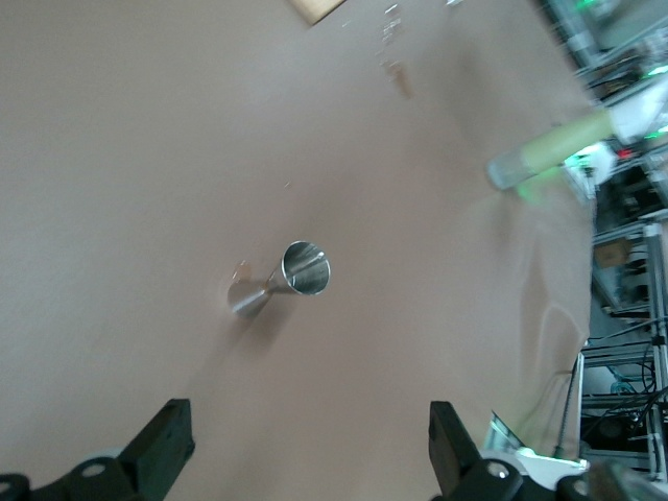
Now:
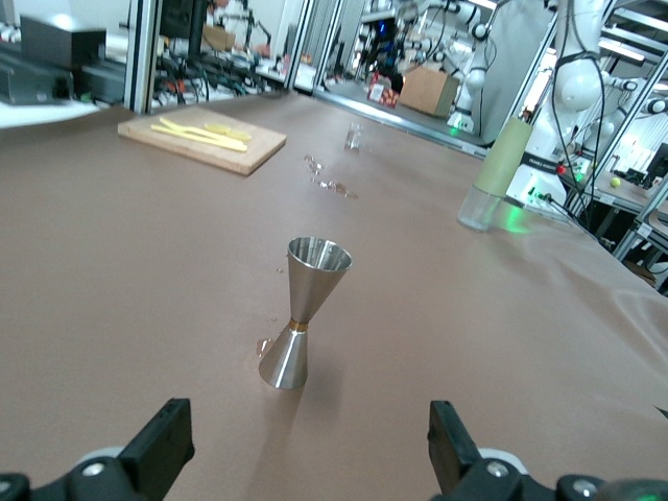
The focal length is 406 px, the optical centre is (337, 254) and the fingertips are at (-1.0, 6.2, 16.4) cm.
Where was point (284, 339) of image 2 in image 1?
[254, 289]
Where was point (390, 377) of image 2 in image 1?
[322, 330]
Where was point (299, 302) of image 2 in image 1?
[273, 287]
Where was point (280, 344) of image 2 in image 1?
[250, 289]
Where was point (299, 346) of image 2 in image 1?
[262, 298]
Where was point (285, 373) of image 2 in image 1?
[245, 307]
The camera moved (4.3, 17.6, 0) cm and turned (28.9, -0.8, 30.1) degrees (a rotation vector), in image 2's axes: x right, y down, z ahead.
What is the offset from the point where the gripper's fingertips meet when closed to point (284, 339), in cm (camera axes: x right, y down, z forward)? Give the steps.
Match in image 1: (254, 289)
Lens distortion: small
With the camera's turn undone = (254, 289) rotated by (-28.9, 0.8, -30.1) degrees = (339, 563)
Disparity in y = 563 − 339 = 224 px
Pixels from centre = 563 − 254 = 309 px
Depth = (focal length × move down − pixels from centre × move ahead) ÷ disparity = (406 × 17.6 − 309 × 0) ÷ 224 = (7145.6 − 0) ÷ 224 = 7145.6 ÷ 224 = 31.9 cm
Right of the camera = (x − centre x) × depth ÷ focal length = (284 − 337) × 31.9 ÷ 406 = -4.2 cm
Down from the camera = (y − centre y) × depth ÷ focal length = (339 − 254) × 31.9 ÷ 406 = 6.7 cm
Offset = (right, down, depth) − fingertips = (-4.2, 6.7, 31.9) − (-1.0, 6.2, 16.4) = (-3.2, 0.5, 15.5) cm
Between the fingers? no
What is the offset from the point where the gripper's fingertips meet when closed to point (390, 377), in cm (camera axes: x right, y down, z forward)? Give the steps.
Match in image 1: (322, 330)
Lens distortion: small
With the camera's turn undone = (322, 330) rotated by (-28.9, 0.8, -30.1) degrees = (438, 571)
Disparity in y = 571 − 377 = 194 px
Pixels from centre = 571 − 254 = 317 px
Depth = (focal length × move down − pixels from centre × move ahead) ÷ disparity = (406 × 17.6 − 317 × 0) ÷ 194 = (7145.6 − 0) ÷ 194 = 7145.6 ÷ 194 = 36.8 cm
Right of the camera = (x − centre x) × depth ÷ focal length = (390 − 337) × 36.8 ÷ 406 = 4.8 cm
Down from the camera = (y − centre y) × depth ÷ focal length = (377 − 254) × 36.8 ÷ 406 = 11.1 cm
Offset = (right, down, depth) − fingertips = (4.8, 11.1, 36.8) − (-1.0, 6.2, 16.4) = (5.8, 4.9, 20.4) cm
Between the fingers? no
